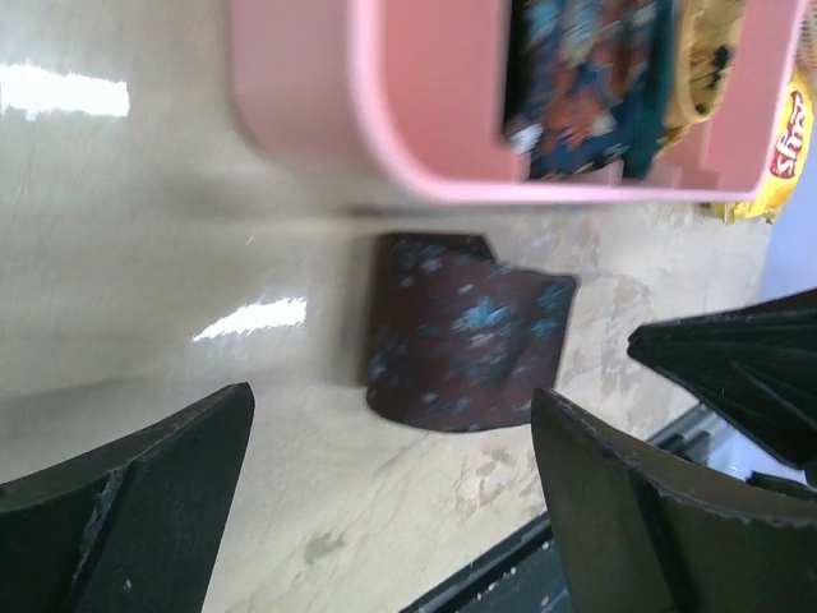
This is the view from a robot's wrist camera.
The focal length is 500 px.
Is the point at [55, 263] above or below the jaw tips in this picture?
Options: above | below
above
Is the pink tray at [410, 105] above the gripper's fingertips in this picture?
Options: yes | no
yes
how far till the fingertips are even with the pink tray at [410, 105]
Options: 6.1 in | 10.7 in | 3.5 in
3.5 in
